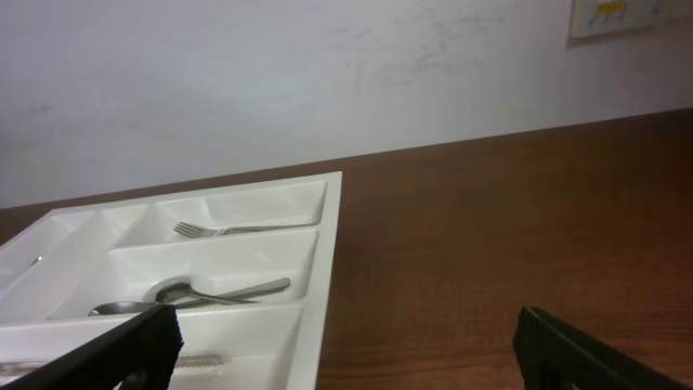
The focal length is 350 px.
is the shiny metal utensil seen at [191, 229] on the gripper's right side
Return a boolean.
False

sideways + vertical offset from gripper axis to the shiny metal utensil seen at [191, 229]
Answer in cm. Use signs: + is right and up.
[-21, -17]

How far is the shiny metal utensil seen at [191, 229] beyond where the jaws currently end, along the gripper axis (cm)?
35

